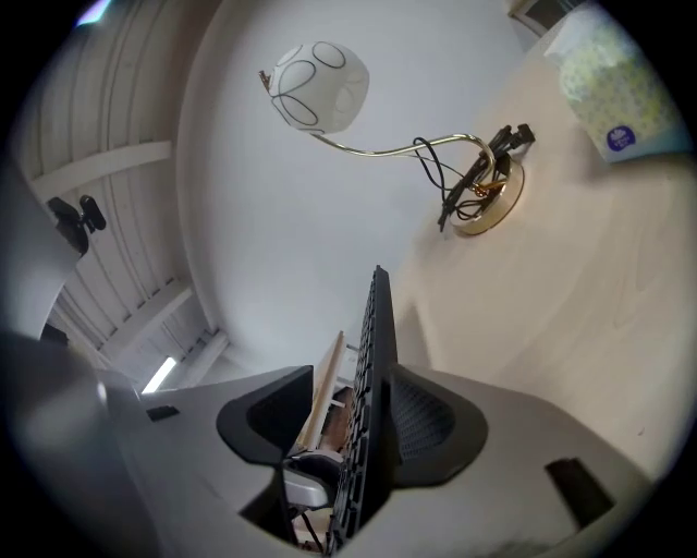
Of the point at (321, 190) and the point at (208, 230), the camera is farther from the point at (208, 230).
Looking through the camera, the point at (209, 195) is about 101.9cm away.
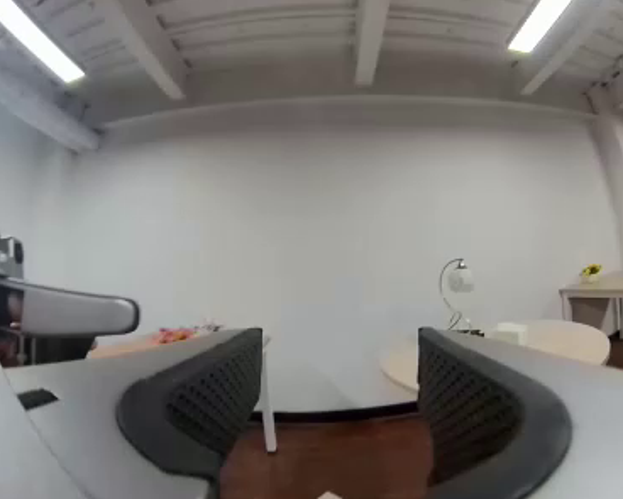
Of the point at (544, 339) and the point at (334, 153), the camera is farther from the point at (334, 153).
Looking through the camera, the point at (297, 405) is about 181.8cm away.
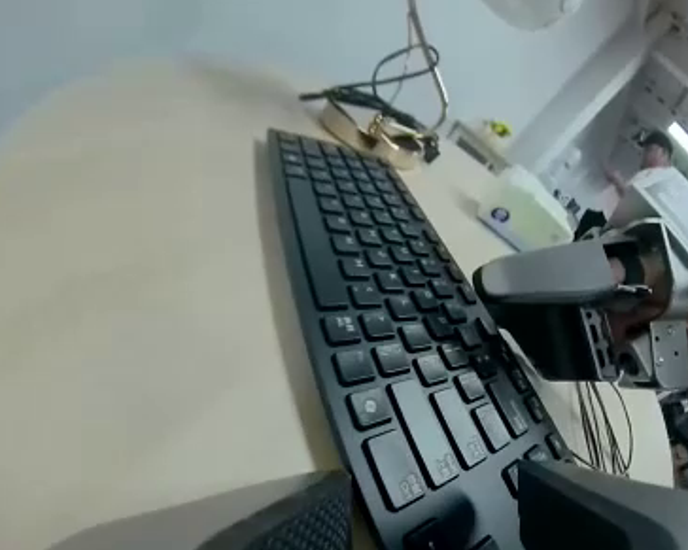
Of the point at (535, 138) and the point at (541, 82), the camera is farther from the point at (535, 138).
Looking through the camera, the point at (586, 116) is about 194.7cm away.
